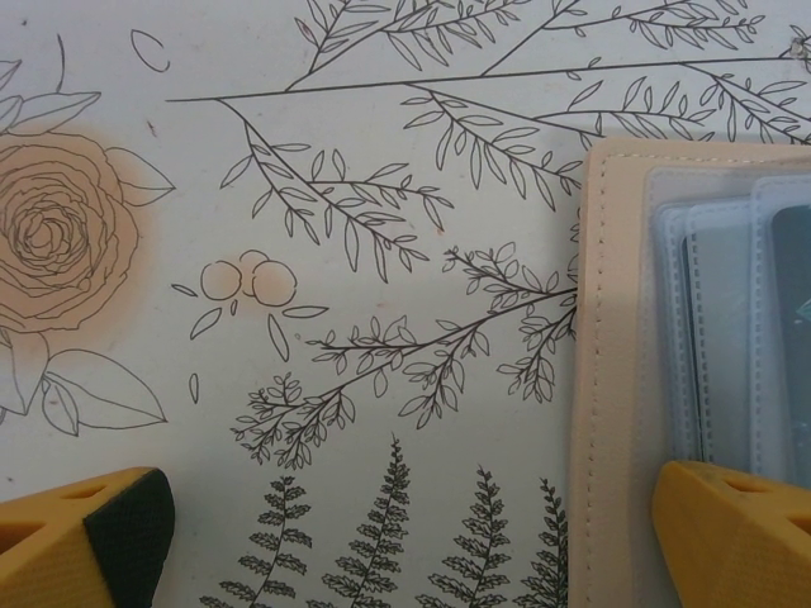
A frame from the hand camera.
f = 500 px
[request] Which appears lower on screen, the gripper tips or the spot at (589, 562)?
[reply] The spot at (589, 562).
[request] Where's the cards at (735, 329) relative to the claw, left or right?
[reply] Right.
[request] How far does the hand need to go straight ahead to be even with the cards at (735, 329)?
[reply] 16 millimeters.
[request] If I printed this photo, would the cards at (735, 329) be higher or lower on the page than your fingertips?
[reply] Higher.
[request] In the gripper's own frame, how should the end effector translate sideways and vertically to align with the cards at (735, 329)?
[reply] 63 millimeters right, 26 millimeters up.
